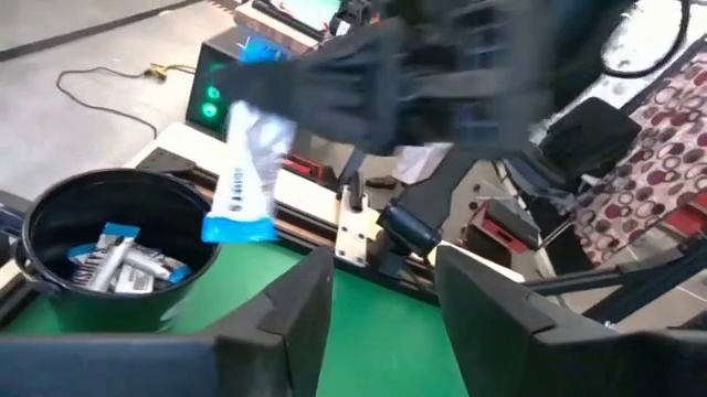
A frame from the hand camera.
The black bucket at (105,238) is less than 0.7 m from camera, true?
A. Yes
B. No
A. Yes
Roughly how much farther back than the blue-and-white bar at (245,171) is pixel (591,210)?
A. 2.46 m
B. 4.24 m
A. 2.46 m
Identify the one closer to the camera: pixel (590,257) or pixel (204,36).
A. pixel (204,36)
B. pixel (590,257)
B. pixel (590,257)
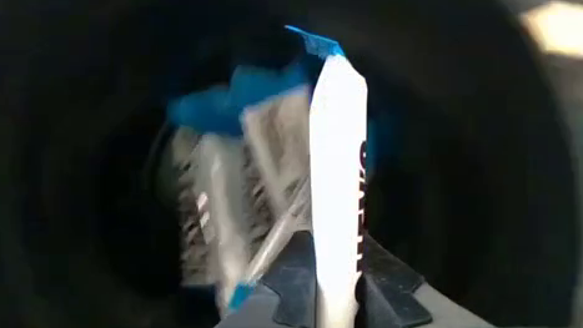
The blue-and-white bar at (338,192) is less than 0.04 m from camera, true?
A. No
B. Yes
A. No
Roughly how much farther back than pixel (347,160) is pixel (184,228)?
A. 0.20 m
B. 0.15 m
C. 0.10 m
C. 0.10 m
Identify the one closer to the camera: pixel (251,247) or pixel (413,283).
A. pixel (413,283)
B. pixel (251,247)
A. pixel (413,283)
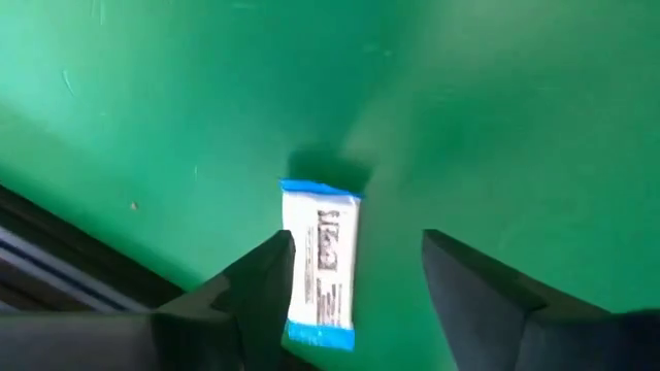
The narrow blue-and-white wrapped candy bar at (321,262) is less than 0.06 m from camera, true?
A. Yes
B. No
B. No
Roughly how much farther back than pixel (387,72) is pixel (339,177)?
A. 0.02 m
B. 0.04 m
A. 0.02 m
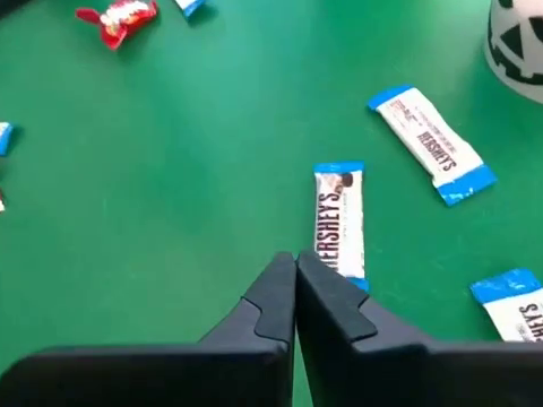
The blue-and-white bar at (339,221) is less than 0.093 m from camera, true?
A. No
B. Yes
A. No
Roughly how much farther back than pixel (390,218) is pixel (46,233)?
A. 0.10 m
B. 0.20 m
C. 0.05 m
C. 0.05 m
